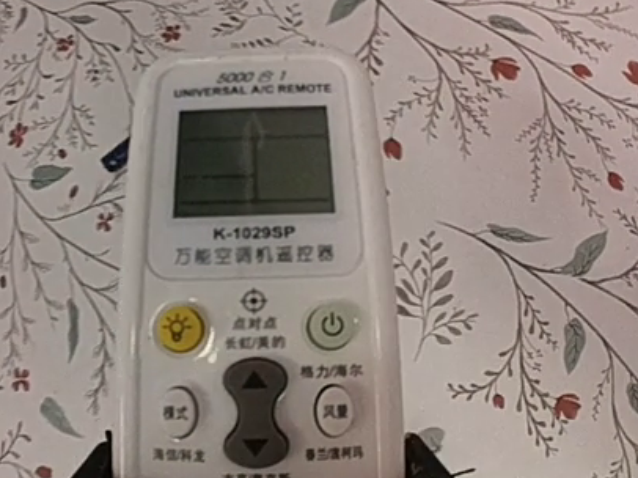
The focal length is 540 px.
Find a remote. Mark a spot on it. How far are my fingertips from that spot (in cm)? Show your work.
Where the fingertips would meet: at (257, 464), depth ≈ 9.3 cm
Remote: at (256, 459), depth ≈ 7.9 cm
Ahead = object depth - fingertip depth = 7.9 - 9.3 = -1.4 cm
Right of the fingertips ≈ 0.0 cm
Down from the fingertips ≈ -0.9 cm
Total distance = √(ahead² + right² + down²) = √((-1.4)² + 0.0² + (-0.9)²) = 1.7 cm
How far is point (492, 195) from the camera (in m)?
0.23
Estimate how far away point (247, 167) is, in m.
0.10
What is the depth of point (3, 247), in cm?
31.0
